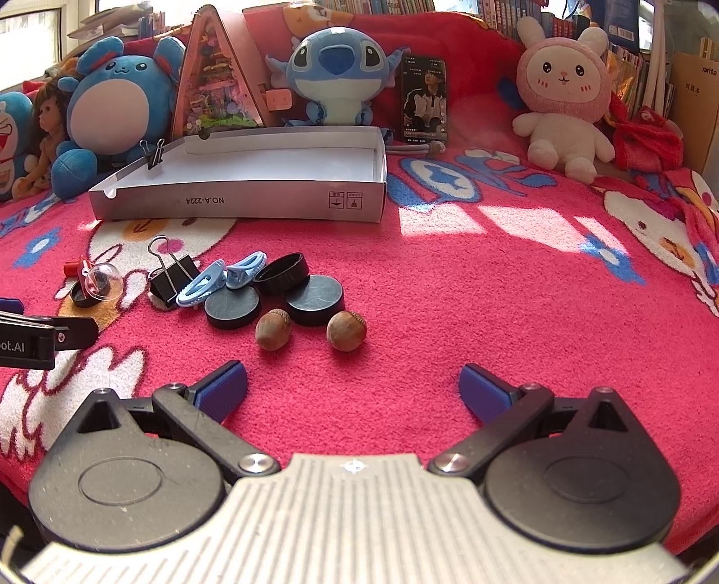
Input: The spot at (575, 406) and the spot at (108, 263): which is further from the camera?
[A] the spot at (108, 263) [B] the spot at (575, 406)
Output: A
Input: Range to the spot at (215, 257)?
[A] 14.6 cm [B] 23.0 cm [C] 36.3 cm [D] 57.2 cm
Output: B
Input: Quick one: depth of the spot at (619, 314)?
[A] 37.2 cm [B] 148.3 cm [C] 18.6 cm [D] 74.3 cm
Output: C
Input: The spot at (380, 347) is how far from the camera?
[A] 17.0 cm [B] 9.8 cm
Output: A
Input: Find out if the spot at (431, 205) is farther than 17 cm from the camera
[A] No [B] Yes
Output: B
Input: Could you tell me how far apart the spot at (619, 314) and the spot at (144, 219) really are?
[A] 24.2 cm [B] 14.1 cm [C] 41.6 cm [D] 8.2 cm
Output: C
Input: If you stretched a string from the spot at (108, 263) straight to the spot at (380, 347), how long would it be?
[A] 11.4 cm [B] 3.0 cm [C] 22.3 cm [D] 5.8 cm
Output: C
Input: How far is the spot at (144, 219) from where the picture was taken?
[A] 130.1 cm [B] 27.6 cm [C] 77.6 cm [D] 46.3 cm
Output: B
